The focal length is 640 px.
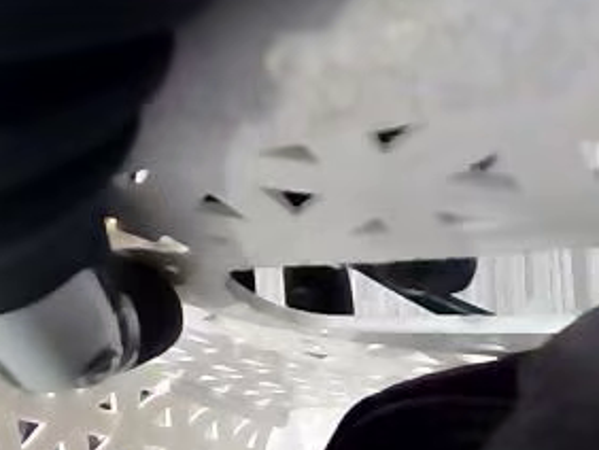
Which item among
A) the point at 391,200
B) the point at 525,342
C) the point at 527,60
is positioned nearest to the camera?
the point at 527,60

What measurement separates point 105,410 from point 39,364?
98 millimetres

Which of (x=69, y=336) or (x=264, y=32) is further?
(x=69, y=336)

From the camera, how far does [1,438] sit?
15.7 cm

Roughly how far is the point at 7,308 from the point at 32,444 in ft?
0.33

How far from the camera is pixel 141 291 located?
0.336 feet

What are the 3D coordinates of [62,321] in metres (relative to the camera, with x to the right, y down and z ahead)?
(-0.029, 0.012, 0.084)

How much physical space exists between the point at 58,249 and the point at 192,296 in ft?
0.16

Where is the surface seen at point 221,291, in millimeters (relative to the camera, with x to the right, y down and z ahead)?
(-14, 12, 119)

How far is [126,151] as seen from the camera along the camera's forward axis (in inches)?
2.71

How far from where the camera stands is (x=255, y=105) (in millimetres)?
70

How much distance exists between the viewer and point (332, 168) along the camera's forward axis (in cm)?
7.5

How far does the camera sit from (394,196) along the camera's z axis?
7.6cm

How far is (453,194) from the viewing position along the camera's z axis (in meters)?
0.07

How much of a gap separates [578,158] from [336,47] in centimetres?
2.7

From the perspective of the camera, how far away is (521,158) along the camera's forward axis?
6.5 centimetres

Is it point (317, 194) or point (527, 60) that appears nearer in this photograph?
point (527, 60)

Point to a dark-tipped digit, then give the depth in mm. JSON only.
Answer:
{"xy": [113, 319], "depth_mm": 92}
